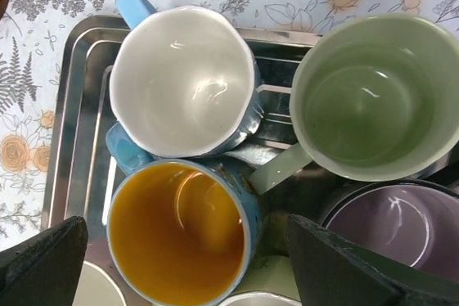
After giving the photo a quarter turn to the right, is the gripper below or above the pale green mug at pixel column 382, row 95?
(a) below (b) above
b
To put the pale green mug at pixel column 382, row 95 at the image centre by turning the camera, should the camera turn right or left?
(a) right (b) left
a
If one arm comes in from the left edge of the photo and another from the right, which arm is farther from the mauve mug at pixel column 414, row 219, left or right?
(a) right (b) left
b
